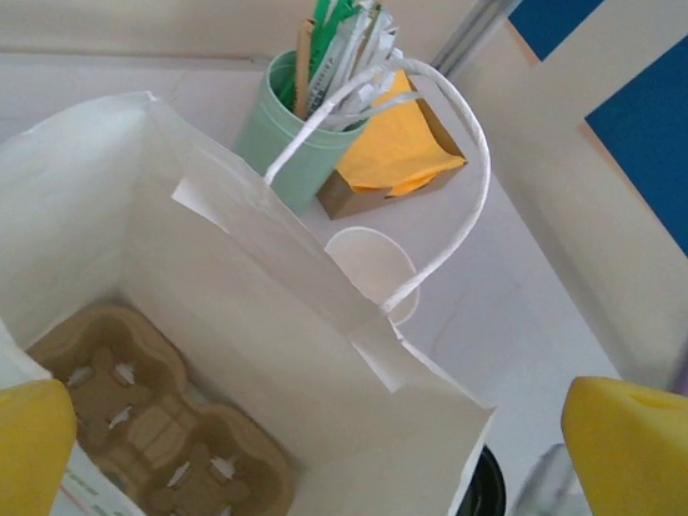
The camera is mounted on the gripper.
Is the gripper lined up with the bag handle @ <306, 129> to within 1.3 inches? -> yes
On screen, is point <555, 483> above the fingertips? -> No.
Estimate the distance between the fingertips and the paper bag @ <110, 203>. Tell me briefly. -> roughly 8.6 inches
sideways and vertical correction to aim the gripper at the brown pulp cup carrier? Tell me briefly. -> 4.6 inches left and 9.0 inches down, roughly.
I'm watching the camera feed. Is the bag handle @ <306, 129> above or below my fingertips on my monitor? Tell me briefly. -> The bag handle @ <306, 129> appears above the fingertips in the photo.
